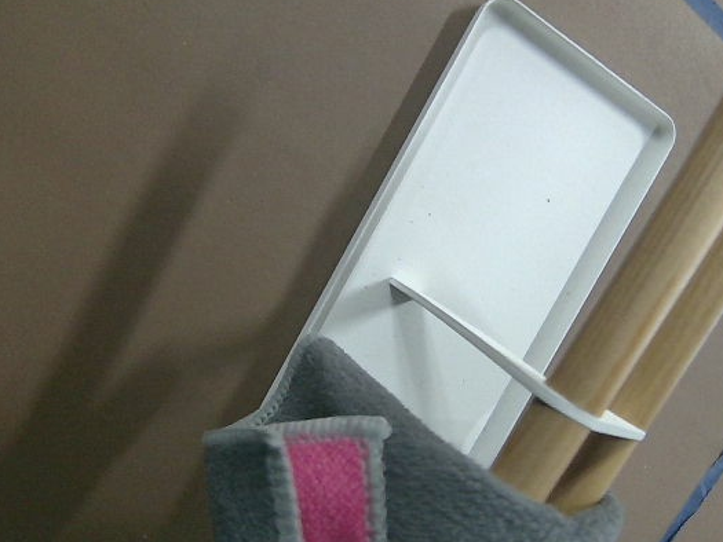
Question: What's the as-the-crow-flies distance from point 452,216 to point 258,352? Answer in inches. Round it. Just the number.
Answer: 4

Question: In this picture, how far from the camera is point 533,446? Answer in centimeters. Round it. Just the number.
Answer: 15

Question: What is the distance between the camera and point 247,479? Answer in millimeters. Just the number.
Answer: 141

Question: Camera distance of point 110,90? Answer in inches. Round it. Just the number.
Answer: 9

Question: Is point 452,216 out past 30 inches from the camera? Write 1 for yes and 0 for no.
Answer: 0

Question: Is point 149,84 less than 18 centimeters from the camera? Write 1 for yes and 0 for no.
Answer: 0

